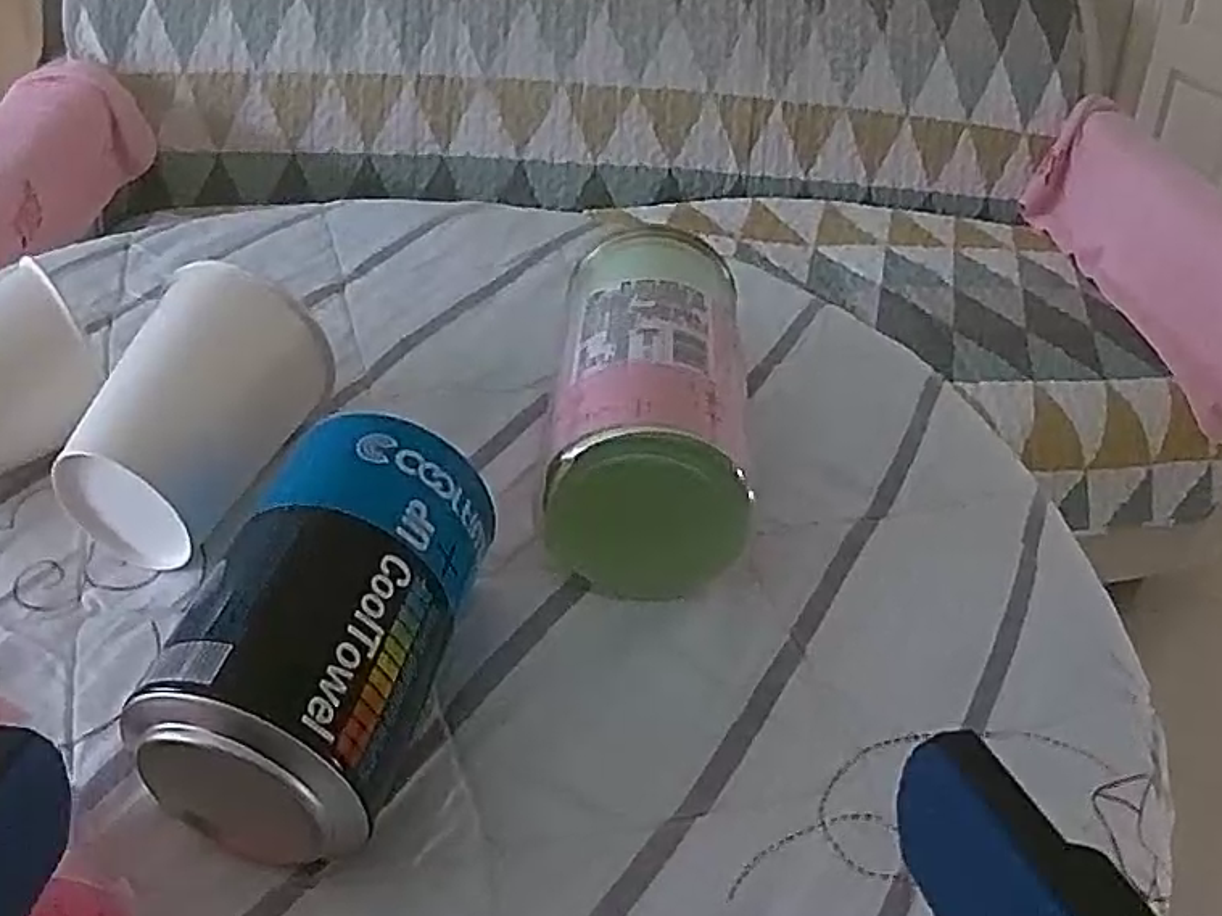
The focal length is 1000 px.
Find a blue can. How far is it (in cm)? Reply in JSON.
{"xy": [276, 725], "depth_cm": 20.0}
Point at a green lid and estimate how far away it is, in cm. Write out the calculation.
Position in the image: (643, 514)
Endpoints: (543, 514), (751, 514)
Span in the image = 751 - 543 = 208 px
Real span ~ 6.1 cm
Distance from the camera = focal length * real span / span in the image = 1000 * 6.1 / 208 = 29.3 cm
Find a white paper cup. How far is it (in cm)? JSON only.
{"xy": [214, 383], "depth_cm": 30.4}
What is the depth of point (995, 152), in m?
1.347
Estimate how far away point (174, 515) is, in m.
0.286
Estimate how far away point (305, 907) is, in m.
0.222
